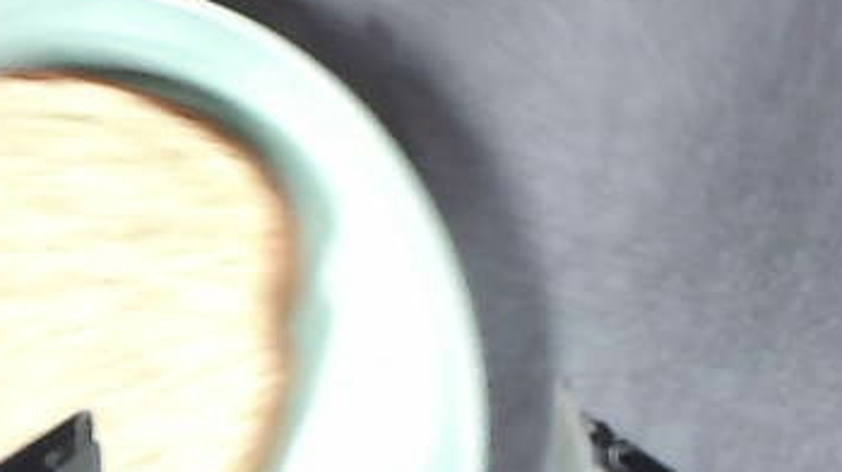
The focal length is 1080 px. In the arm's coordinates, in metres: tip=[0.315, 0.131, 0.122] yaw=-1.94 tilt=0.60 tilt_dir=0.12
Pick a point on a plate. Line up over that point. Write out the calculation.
Plate: at (400, 331)
Spot straight below the gripper: (474, 424)
Error right in the picture ≈ -0.018 m
Error up in the picture ≈ 0.020 m
Picture right, in the arm's axes = (cos(yaw), sin(yaw)) = (cos(-1.94), sin(-1.94)) = (-0.361, -0.933)
Picture up, in the arm's axes = (-sin(yaw), cos(yaw)) = (0.933, -0.361)
Move = error right × picture right + error up × picture up = -0.018 × (-0.361, -0.933) + 0.020 × (0.933, -0.361) = (0.025, 0.010) m
Target = tip + move = (0.315, 0.131) + (0.025, 0.010) = (0.340, 0.141) m
Distance to move = √(0.025² + 0.010²) = 0.027 m
Lined up to begin with (within 0.02 m)? 0.027 ≥ 0.02, so no
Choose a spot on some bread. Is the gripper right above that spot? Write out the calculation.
Bread: at (63, 357)
Spot straight below the gripper: (474, 424)
Error right in the picture ≈ -0.094 m
Error up in the picture ≈ 0.014 m
Picture right, in the arm's axes = (cos(yaw), sin(yaw)) = (cos(-1.94), sin(-1.94)) = (-0.361, -0.933)
Picture up, in the arm's axes = (-sin(yaw), cos(yaw)) = (0.933, -0.361)
Move = error right × picture right + error up × picture up = -0.094 × (-0.361, -0.933) + 0.014 × (0.933, -0.361) = (0.047, 0.083) m
Target = tip + move = (0.315, 0.131) + (0.047, 0.083) = (0.362, 0.214) m
Distance to move = √(0.047² + 0.083²) = 0.095 m
Lined up (within 0.02 m)? 0.095 ≥ 0.02, so no
